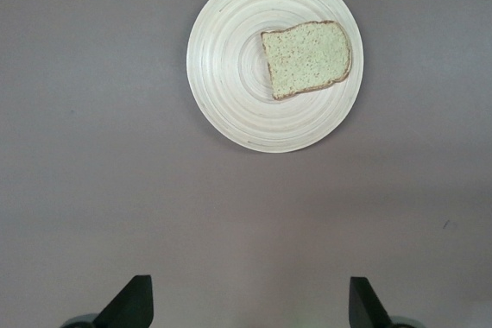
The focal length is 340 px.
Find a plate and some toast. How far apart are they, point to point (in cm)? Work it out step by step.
Plate: at (226, 63), depth ~ 59.7 cm
Toast: at (306, 59), depth ~ 57.9 cm
Offset in the image plane ~ 14.2 cm
Depth offset = 59.7 - 57.9 = 1.8 cm
Distance = sqrt(offset in the image plane**2 + depth offset**2) = sqrt(14.2**2 + 1.8**2) = 14.3 cm
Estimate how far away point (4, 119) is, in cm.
62.5
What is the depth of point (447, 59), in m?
0.603
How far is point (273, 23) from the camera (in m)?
0.588
